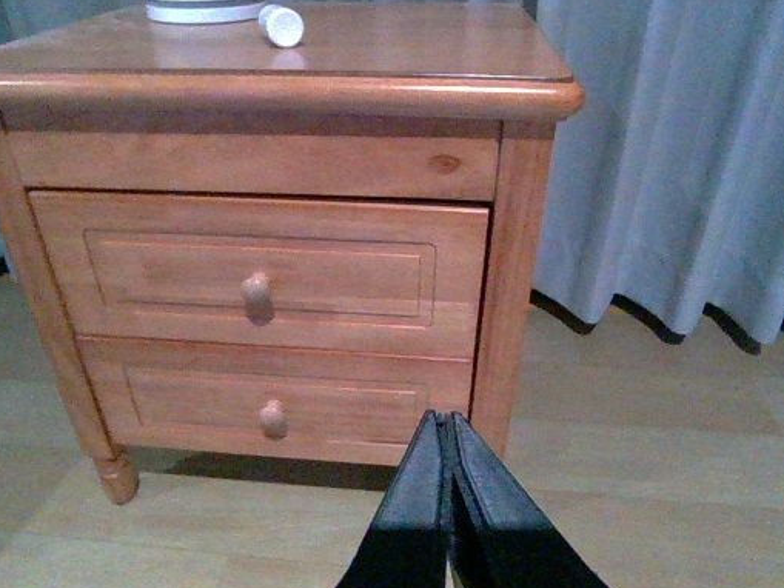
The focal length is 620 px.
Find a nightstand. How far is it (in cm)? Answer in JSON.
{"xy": [273, 247], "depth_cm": 50.1}
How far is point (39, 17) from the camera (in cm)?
81.6
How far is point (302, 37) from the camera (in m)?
0.54
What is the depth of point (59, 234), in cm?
50.8
